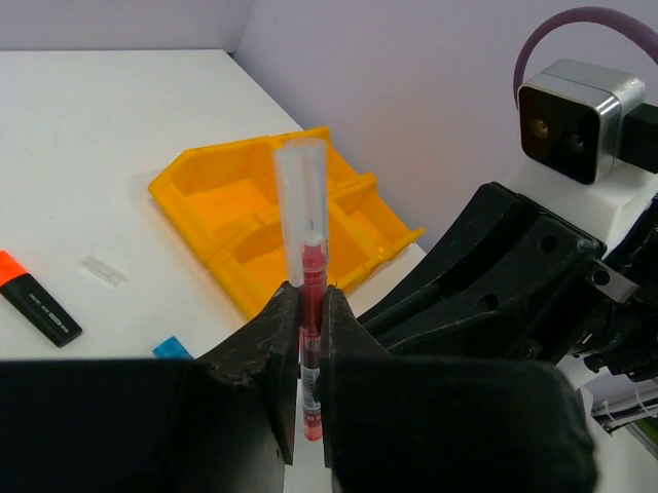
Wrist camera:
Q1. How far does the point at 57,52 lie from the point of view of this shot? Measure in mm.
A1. 568 mm or so.

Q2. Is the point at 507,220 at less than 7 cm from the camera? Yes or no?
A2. No

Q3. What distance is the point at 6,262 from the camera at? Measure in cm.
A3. The point at 6,262 sits about 35.8 cm away.

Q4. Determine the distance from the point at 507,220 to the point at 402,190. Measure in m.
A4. They're about 0.607 m apart.

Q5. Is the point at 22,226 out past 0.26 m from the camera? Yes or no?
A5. Yes

